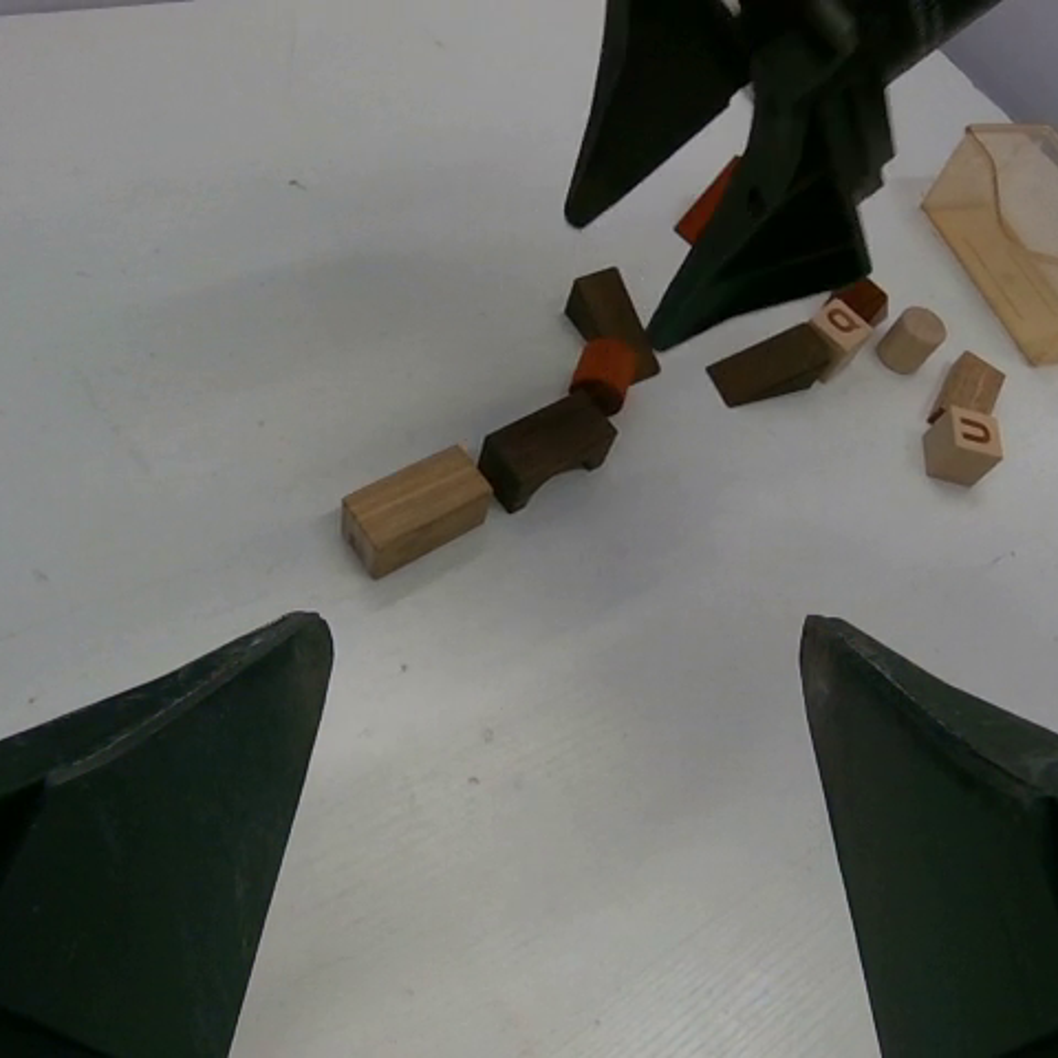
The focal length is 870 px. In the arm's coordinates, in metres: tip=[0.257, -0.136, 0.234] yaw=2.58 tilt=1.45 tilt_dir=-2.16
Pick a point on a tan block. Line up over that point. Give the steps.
Tan block: pixel (435, 501)
Going straight down, the gripper lands at: (432, 877)
Offset right in the picture ~ -0.018 m
Offset up in the picture ~ 0.147 m
Picture right, in the arm's axes = (cos(yaw), sin(yaw)) = (cos(2.58), sin(2.58)) = (-0.846, 0.533)
Picture up, in the arm's axes = (-sin(yaw), cos(yaw)) = (-0.533, -0.846)
Move = offset right * picture right + offset up * picture up = -0.018 * (-0.846, 0.533) + 0.147 * (-0.533, -0.846) = (-0.063, -0.134) m
Goal = tip + move = (0.257, -0.136) + (-0.063, -0.134) = (0.194, -0.270) m
Length of the move = sqrt((-0.063)**2 + (-0.134)**2) = 0.148 m
Already lined up (within 0.02 m)? 0.148 >= 0.02, so no
